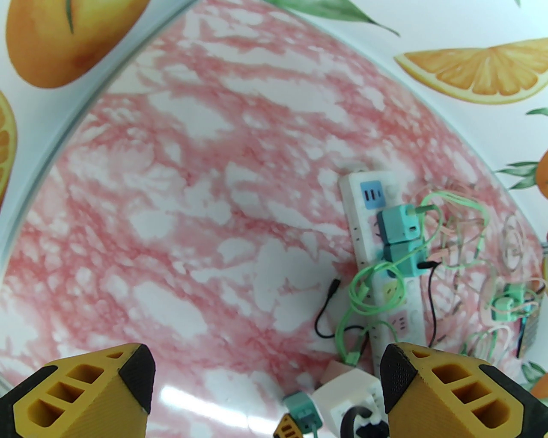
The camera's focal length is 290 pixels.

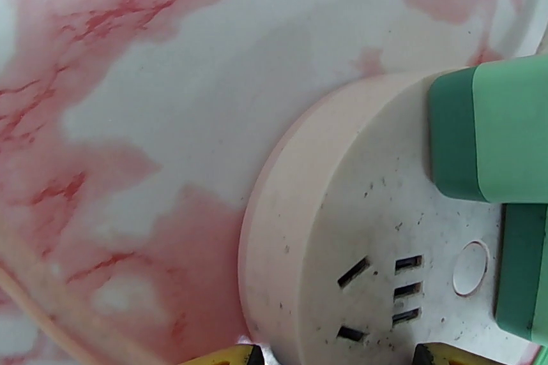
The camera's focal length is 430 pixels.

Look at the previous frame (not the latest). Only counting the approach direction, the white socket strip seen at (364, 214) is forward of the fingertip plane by 22.8 centimetres.
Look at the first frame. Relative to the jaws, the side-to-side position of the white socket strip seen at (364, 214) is 13.1 centimetres to the right.
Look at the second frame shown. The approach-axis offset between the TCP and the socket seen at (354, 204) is 0.6 centimetres.
